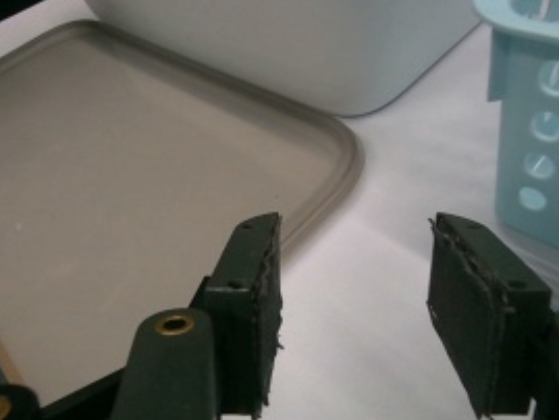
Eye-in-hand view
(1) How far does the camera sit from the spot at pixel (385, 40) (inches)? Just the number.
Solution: 7.6
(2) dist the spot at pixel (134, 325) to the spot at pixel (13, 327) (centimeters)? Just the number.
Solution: 5.4
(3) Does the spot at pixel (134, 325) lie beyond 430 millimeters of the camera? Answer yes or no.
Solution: no
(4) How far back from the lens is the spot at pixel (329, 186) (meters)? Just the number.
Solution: 0.194
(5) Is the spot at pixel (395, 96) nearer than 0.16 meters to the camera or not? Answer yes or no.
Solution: no
